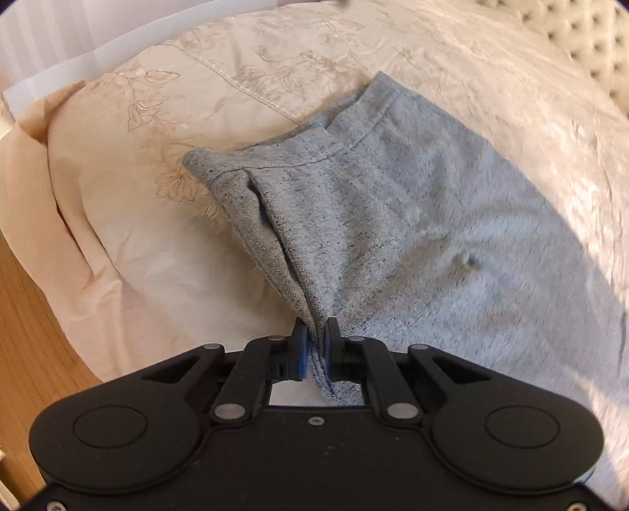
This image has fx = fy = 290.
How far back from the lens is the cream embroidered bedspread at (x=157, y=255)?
21.1 centimeters
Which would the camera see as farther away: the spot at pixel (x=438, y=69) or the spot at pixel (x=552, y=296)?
The spot at pixel (x=438, y=69)
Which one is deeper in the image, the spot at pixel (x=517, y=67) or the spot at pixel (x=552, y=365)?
The spot at pixel (x=517, y=67)
